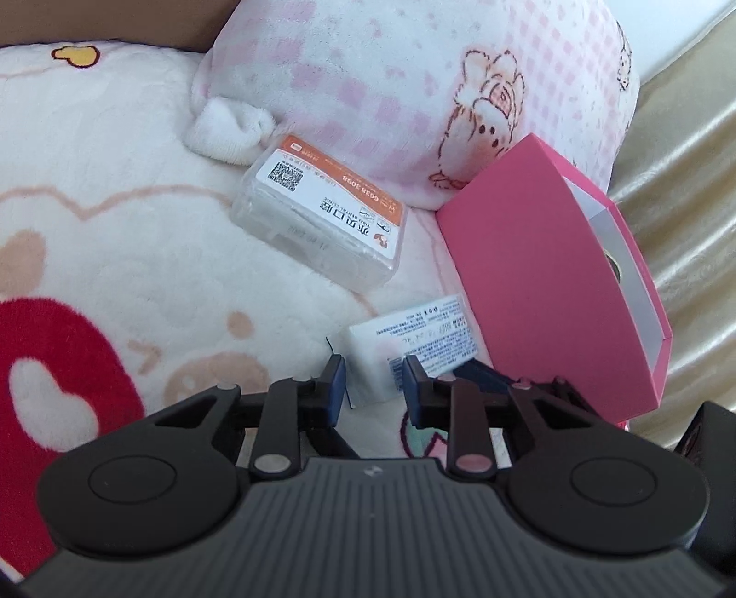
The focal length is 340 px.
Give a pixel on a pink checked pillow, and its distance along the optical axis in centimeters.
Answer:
(414,83), 18.7 centimeters

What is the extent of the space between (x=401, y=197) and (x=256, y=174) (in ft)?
0.412

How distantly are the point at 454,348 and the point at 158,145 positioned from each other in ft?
0.632

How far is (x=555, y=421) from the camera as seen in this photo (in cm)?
8.0

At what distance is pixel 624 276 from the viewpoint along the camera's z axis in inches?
14.48

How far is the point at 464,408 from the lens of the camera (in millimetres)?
85

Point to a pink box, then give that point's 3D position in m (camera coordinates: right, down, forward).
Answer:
(548, 295), at (0.114, 0.007, 0.201)

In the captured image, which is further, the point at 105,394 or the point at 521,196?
the point at 521,196

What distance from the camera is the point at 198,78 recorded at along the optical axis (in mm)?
172

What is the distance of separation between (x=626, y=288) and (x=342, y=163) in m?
0.401

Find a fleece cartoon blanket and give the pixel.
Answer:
[115, 239]

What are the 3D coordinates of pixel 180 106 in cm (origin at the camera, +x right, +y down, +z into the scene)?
(-11.4, -10.6, 16.2)

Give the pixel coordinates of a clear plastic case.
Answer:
(322, 226)

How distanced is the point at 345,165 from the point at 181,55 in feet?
0.500

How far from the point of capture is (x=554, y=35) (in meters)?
0.239

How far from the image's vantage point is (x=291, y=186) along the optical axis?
0.155 m

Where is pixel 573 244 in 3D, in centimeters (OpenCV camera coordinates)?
(12.5, -2.5, 18.5)

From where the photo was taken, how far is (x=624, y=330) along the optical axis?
0.520 ft

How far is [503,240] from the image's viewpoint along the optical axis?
228 mm

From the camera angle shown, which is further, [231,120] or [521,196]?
[521,196]

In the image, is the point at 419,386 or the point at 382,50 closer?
the point at 419,386
